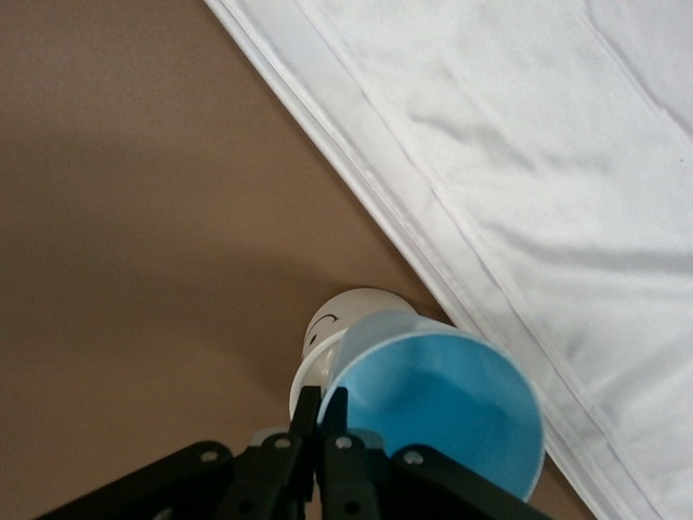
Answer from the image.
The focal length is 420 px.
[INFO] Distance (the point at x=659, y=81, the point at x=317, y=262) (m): 0.21
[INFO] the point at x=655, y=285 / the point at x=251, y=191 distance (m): 0.24
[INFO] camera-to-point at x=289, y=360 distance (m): 0.25
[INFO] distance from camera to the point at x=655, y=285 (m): 0.25
